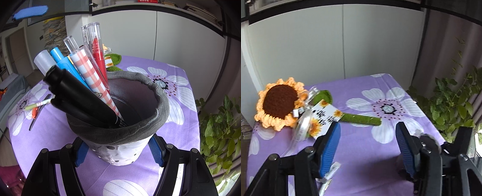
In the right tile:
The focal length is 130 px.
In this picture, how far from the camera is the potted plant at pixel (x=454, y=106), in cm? Around 57.3 cm.
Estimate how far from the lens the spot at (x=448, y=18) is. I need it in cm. Around 53.4 cm.
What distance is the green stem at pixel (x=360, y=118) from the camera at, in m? Around 0.363 m.
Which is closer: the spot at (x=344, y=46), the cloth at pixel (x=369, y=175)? The cloth at pixel (x=369, y=175).
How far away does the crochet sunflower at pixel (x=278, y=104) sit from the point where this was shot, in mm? Around 327 mm.
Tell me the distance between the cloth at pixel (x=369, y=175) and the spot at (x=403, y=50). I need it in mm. Around 769 mm.
